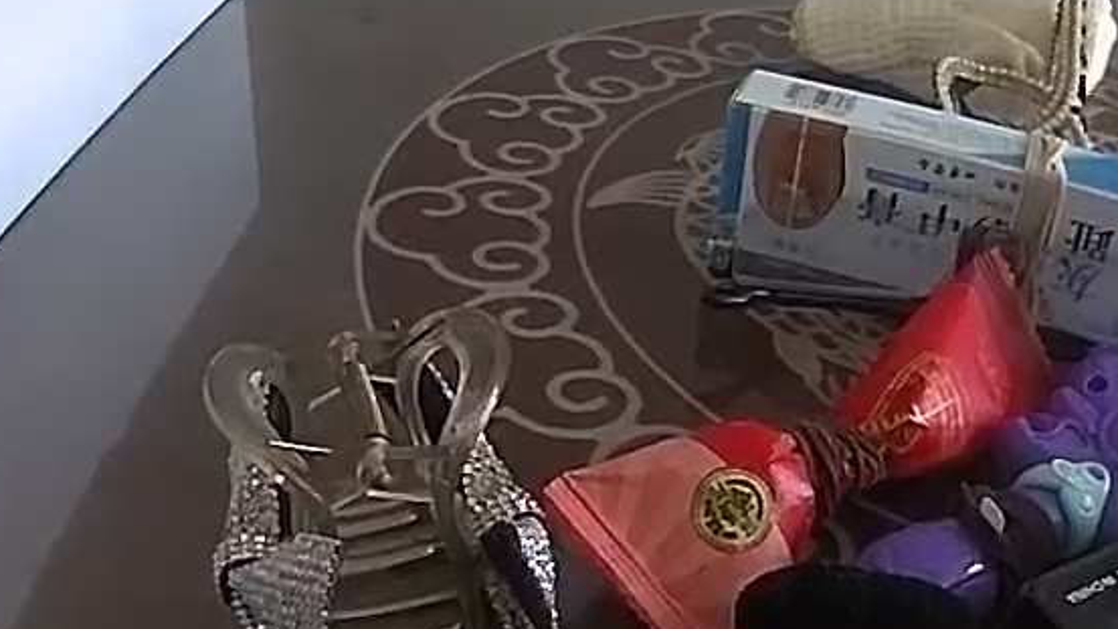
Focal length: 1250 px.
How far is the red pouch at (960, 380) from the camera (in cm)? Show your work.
Physical size: about 2.7 cm
Opposite edges: (905, 322), (1002, 424)
Size in the image = sqrt((1002 - 905)^2 + (424 - 322)^2) = 141 px
Distance = focal length * physical size / size in the image = 1250 * 2.7 / 141 = 23.9 cm
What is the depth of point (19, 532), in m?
0.228
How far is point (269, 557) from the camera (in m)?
0.181
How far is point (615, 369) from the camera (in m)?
0.274
